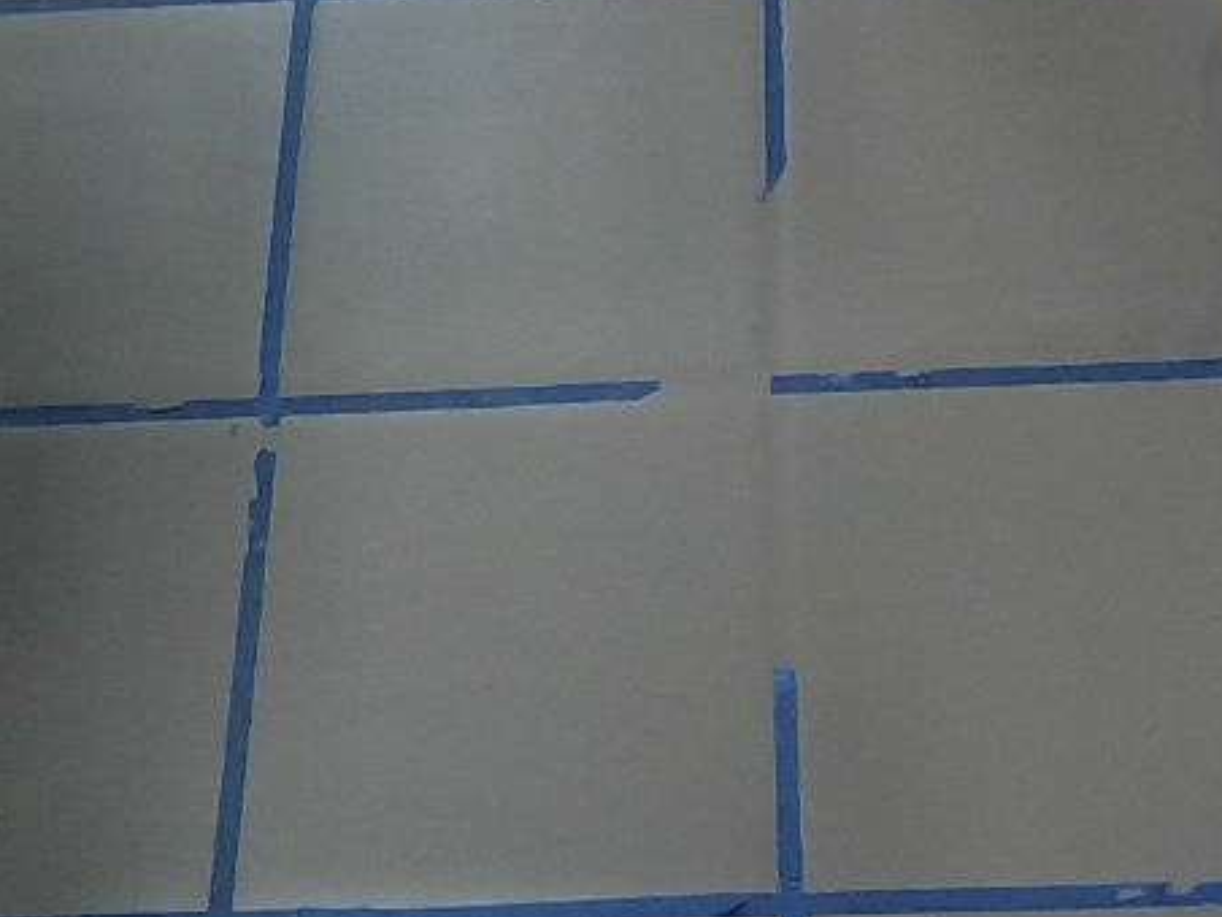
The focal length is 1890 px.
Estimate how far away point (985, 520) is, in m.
0.852
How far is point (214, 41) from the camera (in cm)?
98.4
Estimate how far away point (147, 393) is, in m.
0.902
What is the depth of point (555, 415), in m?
0.881
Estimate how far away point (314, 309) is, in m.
0.910
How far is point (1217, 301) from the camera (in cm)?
89.0
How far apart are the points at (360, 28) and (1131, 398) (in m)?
0.439
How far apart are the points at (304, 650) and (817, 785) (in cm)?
23.6
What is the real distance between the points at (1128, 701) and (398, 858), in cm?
31.8
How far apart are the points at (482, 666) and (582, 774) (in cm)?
6.8
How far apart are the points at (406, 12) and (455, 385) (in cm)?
21.9
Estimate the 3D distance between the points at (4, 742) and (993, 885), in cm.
43.5
